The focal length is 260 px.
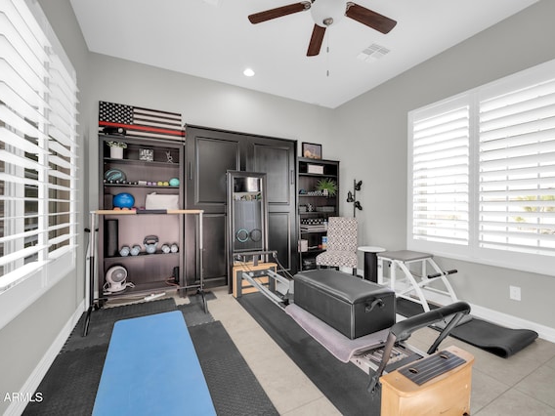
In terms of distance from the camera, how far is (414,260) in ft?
9.72

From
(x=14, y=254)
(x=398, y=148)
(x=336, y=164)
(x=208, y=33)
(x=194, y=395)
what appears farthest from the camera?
(x=336, y=164)

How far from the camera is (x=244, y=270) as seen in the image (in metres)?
3.58

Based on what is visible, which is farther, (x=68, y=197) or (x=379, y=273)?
(x=379, y=273)

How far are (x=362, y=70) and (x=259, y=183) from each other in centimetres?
225

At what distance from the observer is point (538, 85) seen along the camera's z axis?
95.1 inches

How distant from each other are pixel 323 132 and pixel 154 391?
4.87 meters

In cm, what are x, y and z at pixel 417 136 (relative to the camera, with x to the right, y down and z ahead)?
(195, -100, 355)

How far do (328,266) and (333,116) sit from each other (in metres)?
2.98

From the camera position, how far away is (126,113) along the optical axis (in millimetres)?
3547

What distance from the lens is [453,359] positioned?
124 centimetres

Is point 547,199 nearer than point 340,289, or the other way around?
point 340,289

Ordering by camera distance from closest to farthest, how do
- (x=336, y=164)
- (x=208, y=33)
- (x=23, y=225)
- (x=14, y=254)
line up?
(x=14, y=254)
(x=23, y=225)
(x=208, y=33)
(x=336, y=164)

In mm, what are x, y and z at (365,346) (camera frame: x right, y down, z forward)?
(470, 730, 1365)

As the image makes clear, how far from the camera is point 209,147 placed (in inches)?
153

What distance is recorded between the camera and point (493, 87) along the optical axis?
2740 mm

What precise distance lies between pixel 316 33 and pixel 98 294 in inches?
148

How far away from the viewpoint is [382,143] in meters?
4.13

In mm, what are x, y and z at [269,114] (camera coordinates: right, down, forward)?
(-138, -1656, 4632)

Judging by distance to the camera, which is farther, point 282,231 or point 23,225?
point 282,231

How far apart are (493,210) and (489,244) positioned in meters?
0.38

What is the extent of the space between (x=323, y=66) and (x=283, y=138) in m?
1.37

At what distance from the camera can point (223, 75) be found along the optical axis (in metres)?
4.00
